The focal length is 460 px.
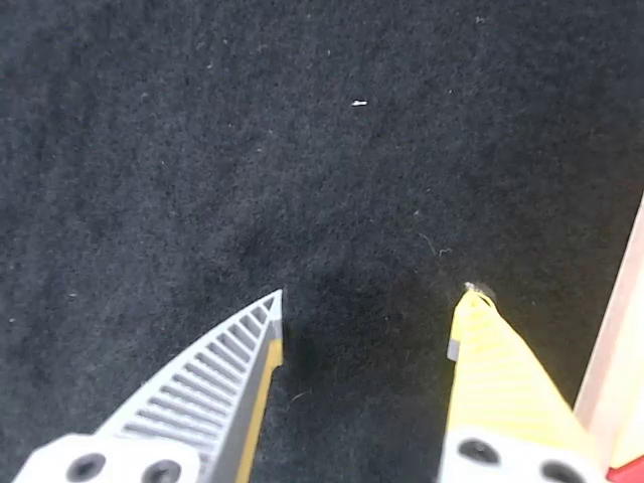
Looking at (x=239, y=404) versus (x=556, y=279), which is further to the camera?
(x=556, y=279)

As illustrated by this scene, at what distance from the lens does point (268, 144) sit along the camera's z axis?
5.26 inches

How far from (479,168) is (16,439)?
15.7 cm

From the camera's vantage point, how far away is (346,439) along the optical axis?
0.437ft

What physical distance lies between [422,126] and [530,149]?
0.032 metres

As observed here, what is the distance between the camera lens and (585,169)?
132 mm

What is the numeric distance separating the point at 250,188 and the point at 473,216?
0.214 feet

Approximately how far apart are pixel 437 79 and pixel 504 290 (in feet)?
0.209

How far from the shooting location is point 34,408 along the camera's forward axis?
0.134 metres

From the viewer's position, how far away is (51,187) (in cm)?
13.4

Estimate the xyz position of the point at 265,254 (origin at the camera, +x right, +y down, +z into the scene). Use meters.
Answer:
(-0.013, 0.005, 0.133)

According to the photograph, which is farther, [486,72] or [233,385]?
[486,72]

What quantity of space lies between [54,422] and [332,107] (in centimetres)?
12.3

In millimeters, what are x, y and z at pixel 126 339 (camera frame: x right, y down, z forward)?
(-54, 30, 134)

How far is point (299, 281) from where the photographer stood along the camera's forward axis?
133 millimetres

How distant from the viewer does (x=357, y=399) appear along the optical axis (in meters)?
0.133

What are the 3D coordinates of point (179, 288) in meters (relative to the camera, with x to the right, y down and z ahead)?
(-0.038, 0.015, 0.134)

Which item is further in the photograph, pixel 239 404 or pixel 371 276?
pixel 371 276

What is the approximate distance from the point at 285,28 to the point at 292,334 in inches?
3.50

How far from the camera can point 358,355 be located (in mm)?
133

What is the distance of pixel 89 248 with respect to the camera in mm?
134
